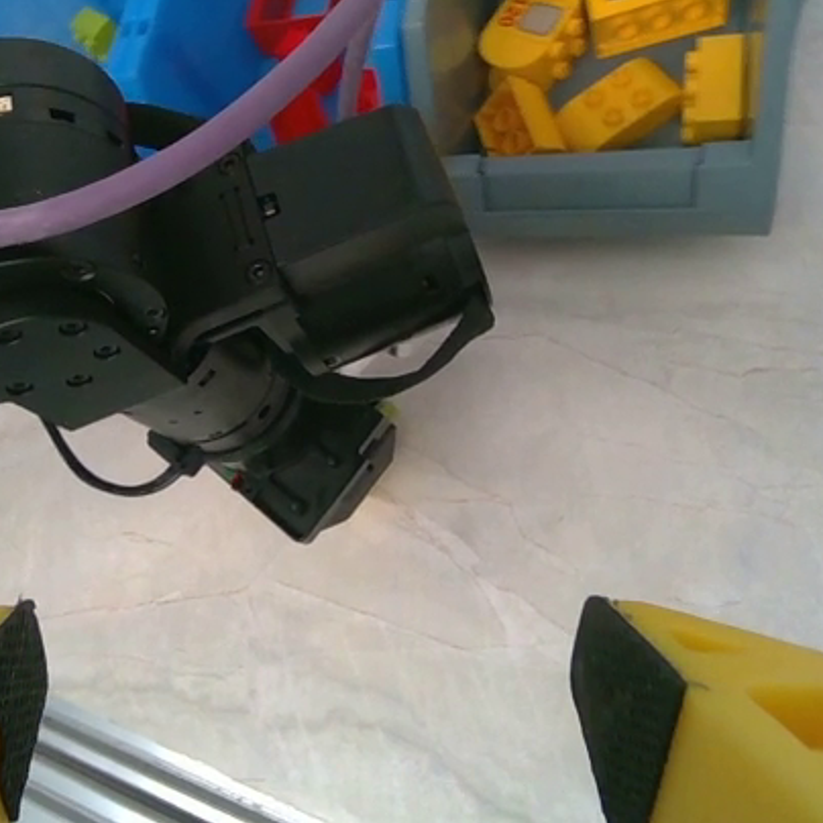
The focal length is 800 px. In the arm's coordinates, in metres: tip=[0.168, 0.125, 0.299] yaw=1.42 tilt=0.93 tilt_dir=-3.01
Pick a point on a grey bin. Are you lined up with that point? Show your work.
Grey bin: pixel (659, 188)
Going straight down, the gripper lands at: (547, 680)
Offset right in the picture: about 0.078 m
Offset up in the picture: about 0.195 m
Picture right, in the arm's axes = (cos(yaw), sin(yaw)) = (cos(1.42), sin(1.42)) = (0.150, 0.989)
Picture up, in the arm's axes = (-sin(yaw), cos(yaw)) = (-0.989, 0.150)
Move = offset right * picture right + offset up * picture up = 0.078 * (0.150, 0.989) + 0.195 * (-0.989, 0.150) = (-0.181, 0.106) m
New position = tip + move = (0.168, 0.125) + (-0.181, 0.106) = (-0.013, 0.231) m
Length of the move = sqrt((-0.181)^2 + 0.106^2) = 0.210 m
Lined up (within 0.02 m)? 0.210 >= 0.02, so no
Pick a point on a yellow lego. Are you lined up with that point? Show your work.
Yellow lego: pixel (691, 5)
Going straight down, the gripper lands at: (547, 680)
Offset right in the picture: about 0.116 m
Offset up in the picture: about 0.314 m
Picture right, in the arm's axes = (cos(yaw), sin(yaw)) = (cos(1.42), sin(1.42)) = (0.150, 0.989)
Picture up, in the arm's axes = (-sin(yaw), cos(yaw)) = (-0.989, 0.150)
Move = offset right * picture right + offset up * picture up = 0.116 * (0.150, 0.989) + 0.314 * (-0.989, 0.150) = (-0.293, 0.162) m
New position = tip + move = (0.168, 0.125) + (-0.293, 0.162) = (-0.125, 0.287) m
Length of the move = sqrt((-0.293)^2 + 0.162^2) = 0.335 m
Lined up (within 0.02 m)? 0.335 >= 0.02, so no
